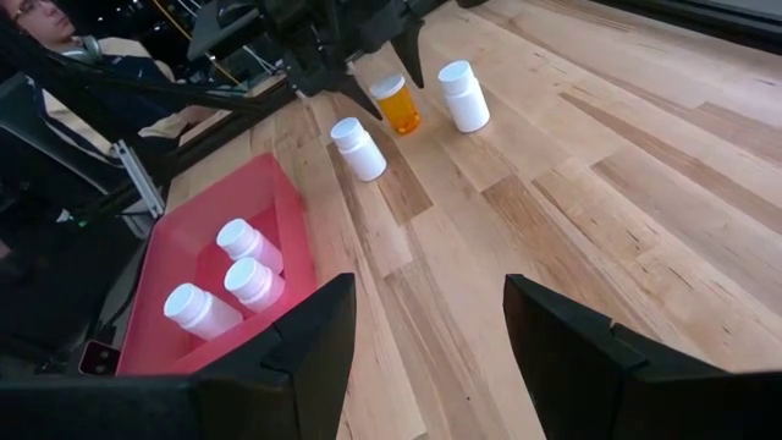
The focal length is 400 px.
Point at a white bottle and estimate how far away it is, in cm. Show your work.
Position in the image: (466, 99)
Endpoints: (452, 62), (475, 129)
Apparent size = √((475 - 452)² + (129 - 62)²) = 71 px
Real size ≈ 7.7 cm
Depth = focal length × real size / apparent size = 400 × 7.7 / 71 = 43.4 cm
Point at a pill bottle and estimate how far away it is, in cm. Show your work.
Position in the image: (392, 95)
Endpoints: (384, 80), (413, 129)
Apparent size = √((413 - 384)² + (129 - 80)²) = 57 px
Real size ≈ 7.0 cm
Depth = focal length × real size / apparent size = 400 × 7.0 / 57 = 49.1 cm
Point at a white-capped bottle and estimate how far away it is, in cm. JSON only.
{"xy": [242, 242], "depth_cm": 40.4}
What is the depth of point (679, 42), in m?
0.400
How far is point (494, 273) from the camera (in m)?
0.331
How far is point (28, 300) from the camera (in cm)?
200.1
